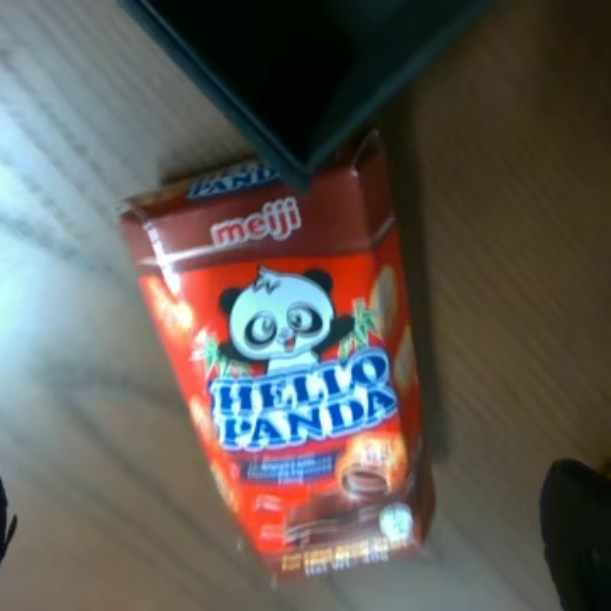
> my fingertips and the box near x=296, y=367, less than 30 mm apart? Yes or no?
No
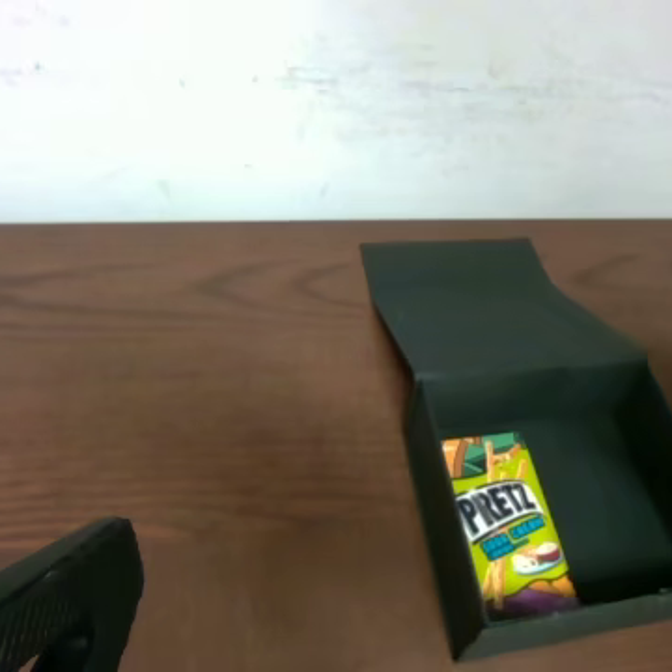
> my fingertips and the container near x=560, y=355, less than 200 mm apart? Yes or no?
No
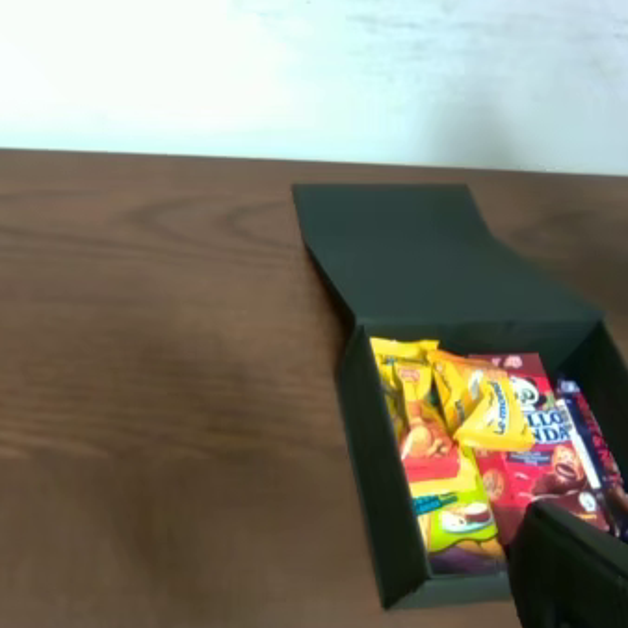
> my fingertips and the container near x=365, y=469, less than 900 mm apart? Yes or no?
Yes
